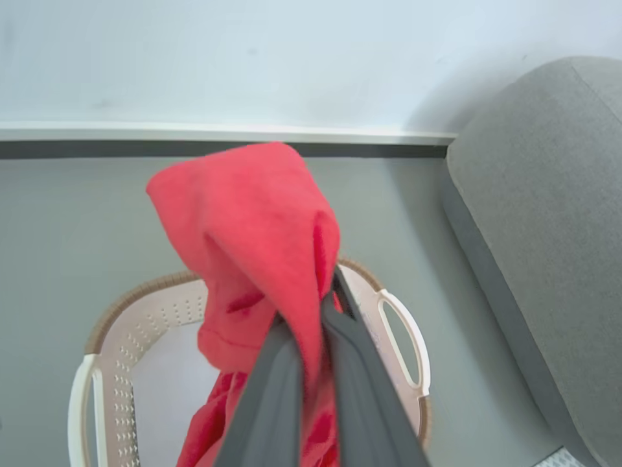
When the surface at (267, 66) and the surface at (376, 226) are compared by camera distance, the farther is the surface at (376, 226).
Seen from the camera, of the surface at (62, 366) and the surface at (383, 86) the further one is the surface at (383, 86).
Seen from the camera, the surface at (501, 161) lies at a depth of 47cm.
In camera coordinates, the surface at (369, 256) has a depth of 56cm.
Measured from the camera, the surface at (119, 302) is 27cm away.
